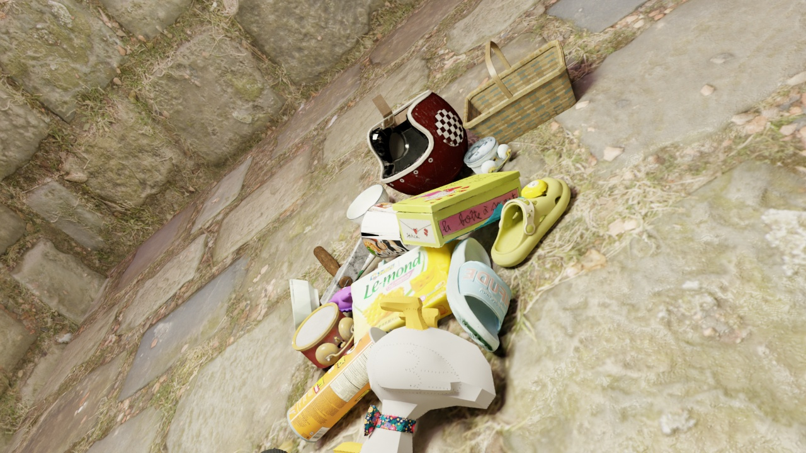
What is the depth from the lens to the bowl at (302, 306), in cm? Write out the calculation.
Edge pixels: (291, 278), (297, 328)
True size parallel to the image plane ≈ 11.2 cm
Size in pixels = √((297 - 291)² + (328 - 278)²) = 50 px
Focal length ≈ 580 px
Distance from the camera = focal length · true size / size in pixels = 580 · 11.2 / 50 = 129.9 cm
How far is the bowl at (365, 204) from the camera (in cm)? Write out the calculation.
Edge pixels: (347, 217), (385, 189)
True size parallel to the image plane ≈ 11.9 cm
Size in pixels = √((385 - 347)² + (217 - 189)²) = 47 px
Distance from the camera = focal length · true size / size in pixels = 580 · 11.9 / 47 = 146.9 cm
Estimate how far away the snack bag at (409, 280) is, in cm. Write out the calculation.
Edge pixels: (355, 341), (455, 243)
True size parallel to the image plane ≈ 25.8 cm
Size in pixels = √((455 - 355)² + (341 - 243)²) = 140 px
Distance from the camera = focal length · true size / size in pixels = 580 · 25.8 / 140 = 106.9 cm
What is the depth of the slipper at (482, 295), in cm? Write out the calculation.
Edge pixels: (468, 238), (494, 351)
True size parallel to the image plane ≈ 18.8 cm
Size in pixels = √((494 - 468)² + (351 - 238)²) = 116 px
Distance from the camera = focal length · true size / size in pixels = 580 · 18.8 / 116 = 94.0 cm
